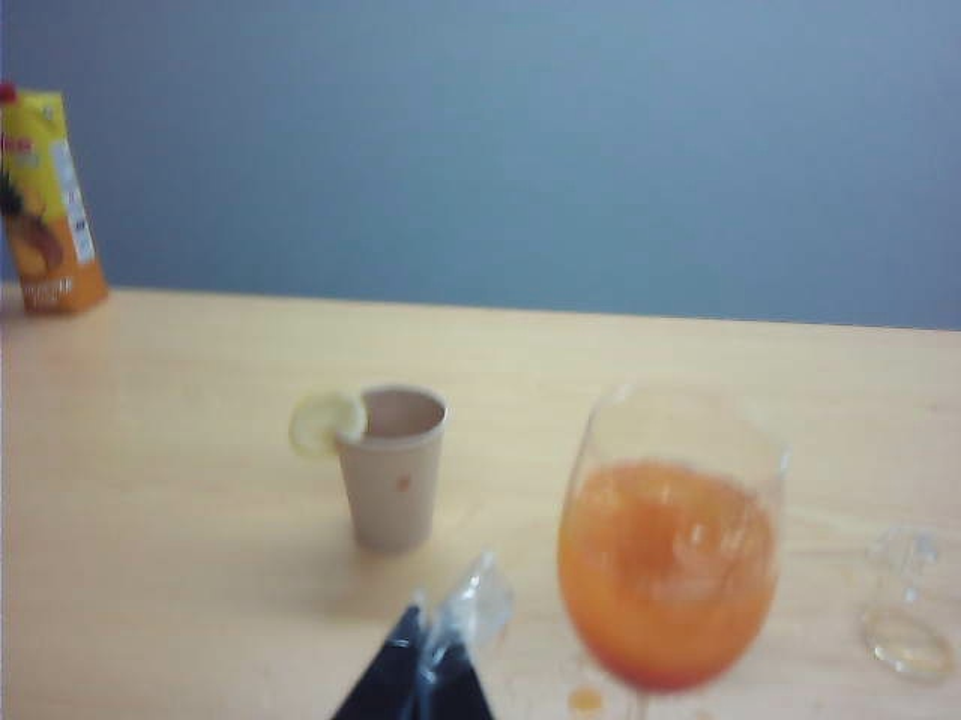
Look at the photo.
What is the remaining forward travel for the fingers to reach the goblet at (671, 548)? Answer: About 10.5 centimeters
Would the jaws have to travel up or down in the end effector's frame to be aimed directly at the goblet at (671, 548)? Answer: Down
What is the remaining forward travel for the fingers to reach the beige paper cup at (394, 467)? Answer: About 26.7 centimeters
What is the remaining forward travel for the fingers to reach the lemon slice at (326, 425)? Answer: About 27.9 centimeters
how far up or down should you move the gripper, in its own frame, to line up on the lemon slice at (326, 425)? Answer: 15.6 centimeters down
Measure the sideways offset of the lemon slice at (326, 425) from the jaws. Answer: 9.5 centimeters to the left
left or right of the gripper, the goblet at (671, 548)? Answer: Right
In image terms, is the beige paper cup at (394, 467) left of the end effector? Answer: Yes
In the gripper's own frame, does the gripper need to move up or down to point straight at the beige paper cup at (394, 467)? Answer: Down
